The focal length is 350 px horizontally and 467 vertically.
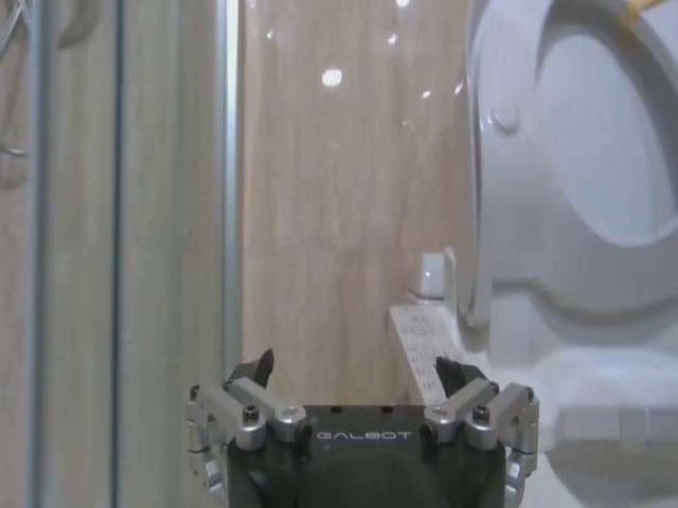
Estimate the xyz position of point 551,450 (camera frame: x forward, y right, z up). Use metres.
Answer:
(0.388, 0.241, -0.160)

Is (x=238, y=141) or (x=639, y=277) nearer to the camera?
(x=639, y=277)

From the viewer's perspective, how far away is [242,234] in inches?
28.45

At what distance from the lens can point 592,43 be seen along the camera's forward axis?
1.710 feet

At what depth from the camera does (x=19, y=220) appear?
72.4 cm

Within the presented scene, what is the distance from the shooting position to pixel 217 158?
0.714m

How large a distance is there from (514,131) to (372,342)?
41.5 centimetres

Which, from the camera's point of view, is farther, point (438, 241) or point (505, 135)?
point (438, 241)

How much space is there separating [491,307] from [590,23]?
383mm

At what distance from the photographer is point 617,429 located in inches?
14.89

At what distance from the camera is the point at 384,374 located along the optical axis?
0.735m

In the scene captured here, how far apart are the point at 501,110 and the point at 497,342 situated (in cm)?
22.6

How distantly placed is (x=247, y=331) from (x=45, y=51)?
0.655 metres

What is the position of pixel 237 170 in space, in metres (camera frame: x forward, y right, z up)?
(0.731, -0.221, 0.150)

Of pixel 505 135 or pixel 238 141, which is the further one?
pixel 238 141

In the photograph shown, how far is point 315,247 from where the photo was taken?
2.370 ft

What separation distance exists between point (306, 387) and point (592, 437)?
478mm

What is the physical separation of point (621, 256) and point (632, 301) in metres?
0.046

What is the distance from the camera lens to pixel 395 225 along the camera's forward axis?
0.728 meters

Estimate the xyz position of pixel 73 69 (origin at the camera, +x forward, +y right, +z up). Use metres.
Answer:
(0.728, -0.574, 0.316)

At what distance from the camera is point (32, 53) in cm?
75.0
